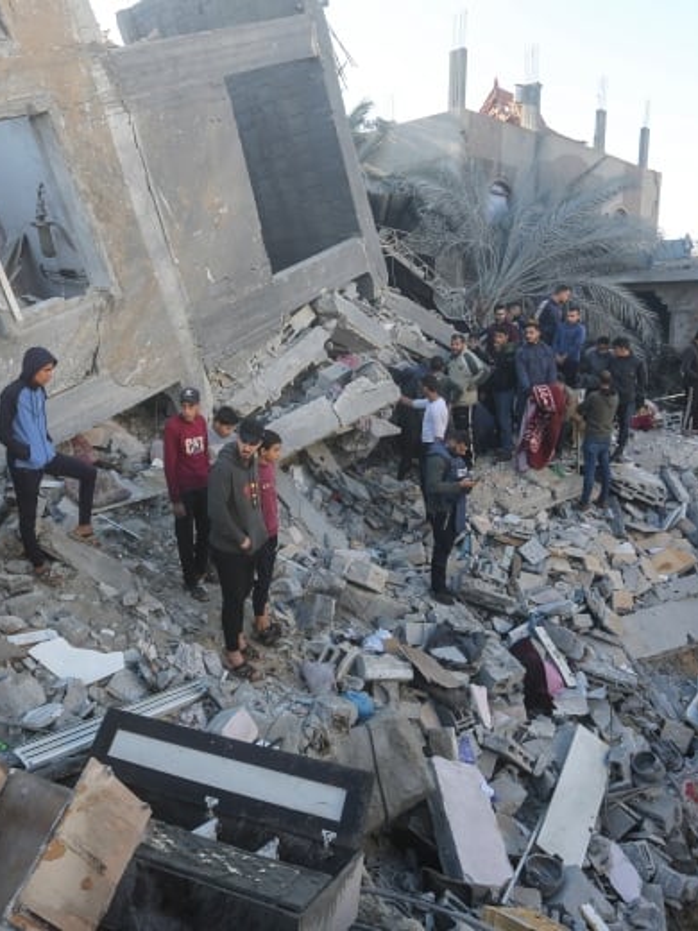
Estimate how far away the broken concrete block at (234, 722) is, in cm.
462.5
